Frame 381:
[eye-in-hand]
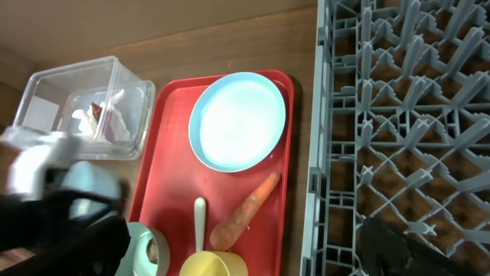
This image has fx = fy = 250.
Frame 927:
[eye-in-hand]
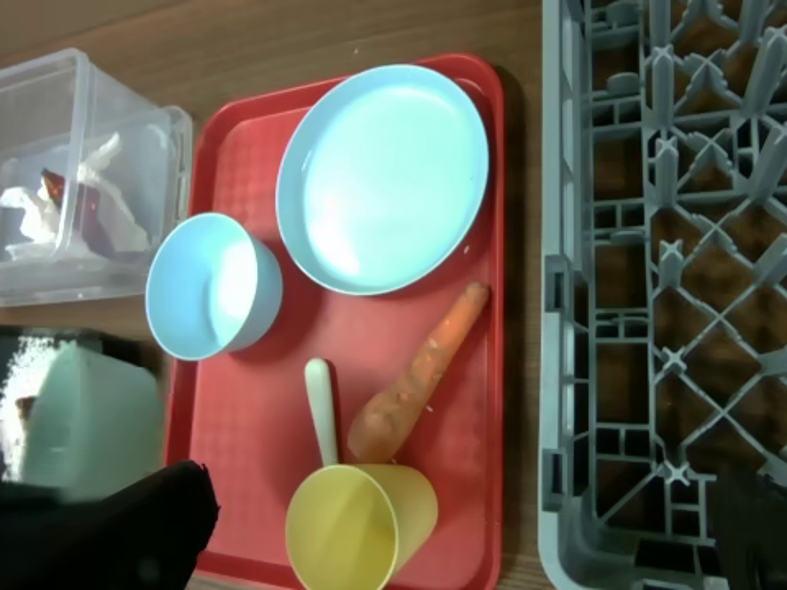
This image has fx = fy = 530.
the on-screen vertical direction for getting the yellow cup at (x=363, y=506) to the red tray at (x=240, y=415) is up
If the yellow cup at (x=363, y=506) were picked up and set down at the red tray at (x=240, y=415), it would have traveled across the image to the left.
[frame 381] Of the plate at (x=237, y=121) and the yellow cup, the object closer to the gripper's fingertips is the yellow cup.
